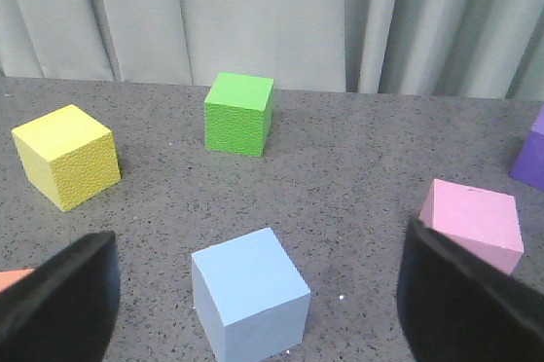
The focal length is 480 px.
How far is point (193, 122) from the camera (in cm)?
54.1
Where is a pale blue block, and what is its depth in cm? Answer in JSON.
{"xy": [250, 290], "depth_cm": 30.0}
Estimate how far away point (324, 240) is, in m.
0.41
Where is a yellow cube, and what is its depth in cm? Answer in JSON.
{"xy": [68, 156], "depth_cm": 39.8}
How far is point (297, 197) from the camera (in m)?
0.45
